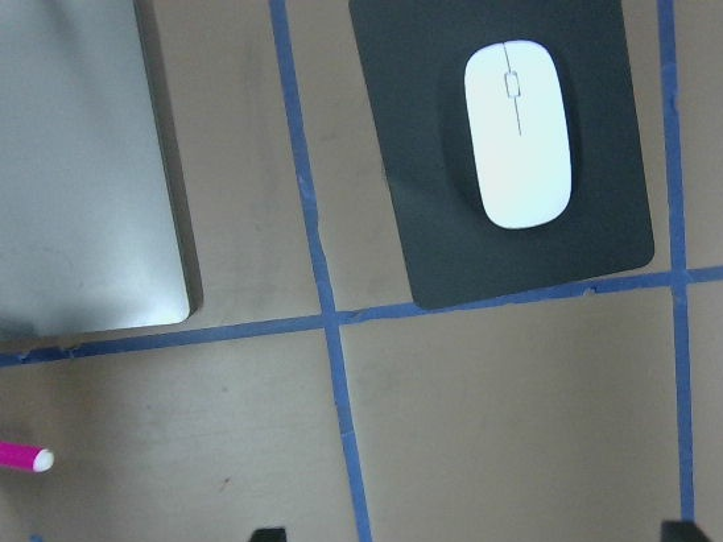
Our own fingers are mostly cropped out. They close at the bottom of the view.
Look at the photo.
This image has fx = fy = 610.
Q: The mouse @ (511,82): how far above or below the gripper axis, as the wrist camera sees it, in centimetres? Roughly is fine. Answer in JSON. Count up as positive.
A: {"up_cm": 18}
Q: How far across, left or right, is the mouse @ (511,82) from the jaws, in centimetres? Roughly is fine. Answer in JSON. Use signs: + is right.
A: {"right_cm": 4}
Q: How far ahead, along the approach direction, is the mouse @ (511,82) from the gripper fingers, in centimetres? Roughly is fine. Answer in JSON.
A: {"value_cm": 22}
